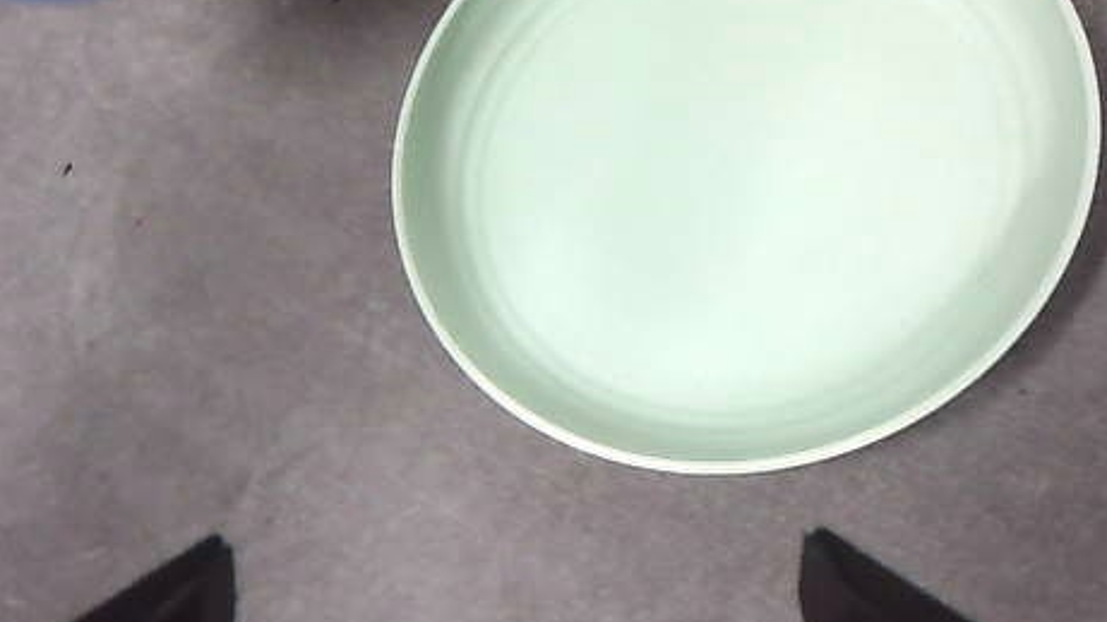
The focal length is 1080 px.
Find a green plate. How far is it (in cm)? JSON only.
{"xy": [750, 130], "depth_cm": 33.6}
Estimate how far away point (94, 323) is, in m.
0.387
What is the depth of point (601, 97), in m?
0.354
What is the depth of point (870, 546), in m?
0.293
